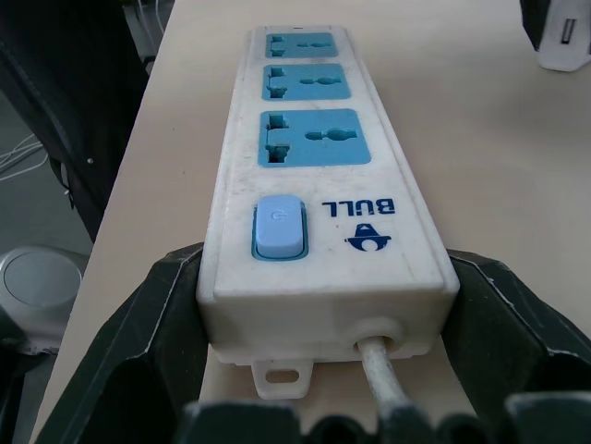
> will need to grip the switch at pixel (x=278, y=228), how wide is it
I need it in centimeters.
1.2
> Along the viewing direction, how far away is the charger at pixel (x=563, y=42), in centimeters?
19.1
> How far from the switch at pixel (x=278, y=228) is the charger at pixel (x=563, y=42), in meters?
0.209
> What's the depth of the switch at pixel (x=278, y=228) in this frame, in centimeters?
8.1
